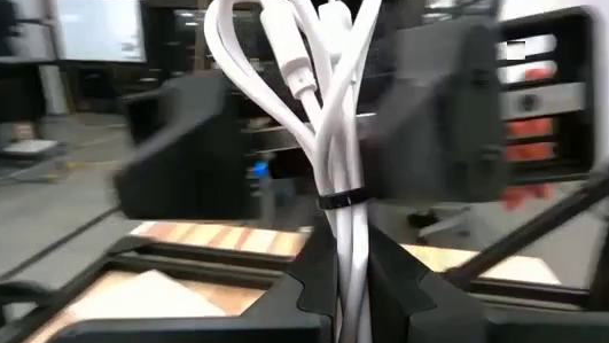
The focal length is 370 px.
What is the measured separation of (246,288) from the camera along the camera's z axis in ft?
1.85

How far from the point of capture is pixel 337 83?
0.289 ft

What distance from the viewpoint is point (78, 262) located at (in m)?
2.08

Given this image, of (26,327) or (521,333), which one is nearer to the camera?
(521,333)

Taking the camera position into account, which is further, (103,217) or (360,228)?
(103,217)

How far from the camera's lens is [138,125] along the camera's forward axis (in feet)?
0.54

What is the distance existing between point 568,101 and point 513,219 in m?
2.95

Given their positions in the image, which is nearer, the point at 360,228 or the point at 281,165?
the point at 360,228

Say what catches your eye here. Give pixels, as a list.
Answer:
- white USB-C cable (333,117)
- black tie (342,199)

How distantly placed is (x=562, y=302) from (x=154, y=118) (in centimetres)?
61.0

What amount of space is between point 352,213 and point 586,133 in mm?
104

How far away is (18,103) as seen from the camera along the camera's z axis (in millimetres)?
3563

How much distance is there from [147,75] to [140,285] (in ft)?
14.16

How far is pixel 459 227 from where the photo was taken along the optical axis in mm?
2537

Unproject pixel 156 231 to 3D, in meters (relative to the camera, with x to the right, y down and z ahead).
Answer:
(-0.284, 0.115, 0.714)

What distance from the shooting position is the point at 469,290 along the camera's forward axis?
0.55 m

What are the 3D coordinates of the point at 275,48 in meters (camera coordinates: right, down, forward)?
(-0.007, -0.031, 0.094)

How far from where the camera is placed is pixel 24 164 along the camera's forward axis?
11.330 feet
